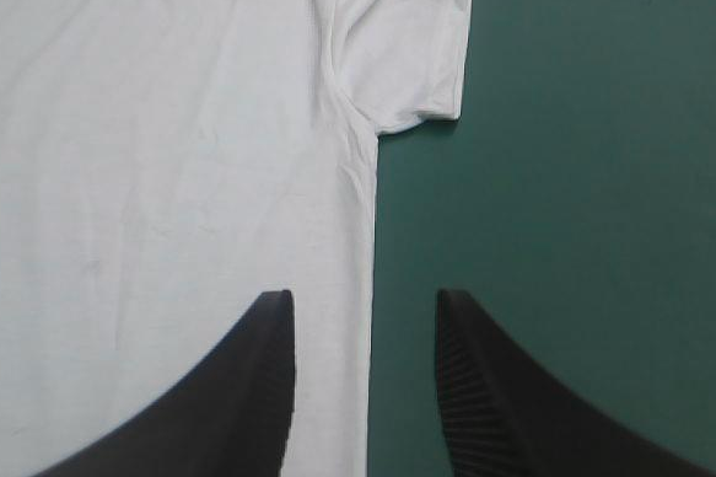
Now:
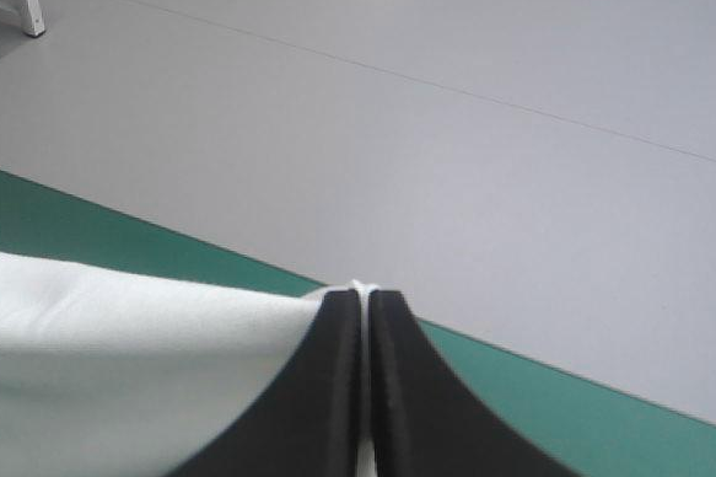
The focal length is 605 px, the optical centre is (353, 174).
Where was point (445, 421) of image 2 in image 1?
on the gripper
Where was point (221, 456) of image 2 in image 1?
on the gripper
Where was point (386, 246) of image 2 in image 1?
out of view
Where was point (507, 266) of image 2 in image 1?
out of view
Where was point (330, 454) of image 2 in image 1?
on the gripper
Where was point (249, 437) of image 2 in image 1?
on the gripper
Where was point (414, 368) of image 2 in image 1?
on the gripper
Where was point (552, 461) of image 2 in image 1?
on the gripper
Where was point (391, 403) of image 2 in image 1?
on the gripper
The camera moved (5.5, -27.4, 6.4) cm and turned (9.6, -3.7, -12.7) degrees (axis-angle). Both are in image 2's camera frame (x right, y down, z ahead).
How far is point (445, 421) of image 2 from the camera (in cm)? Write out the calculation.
Match in image 1: it moves with the camera, so can't triangulate
Depth ≈ 7.4 cm
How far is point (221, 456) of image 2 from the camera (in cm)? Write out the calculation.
Match in image 1: it moves with the camera, so can't triangulate
Depth ≈ 6.7 cm
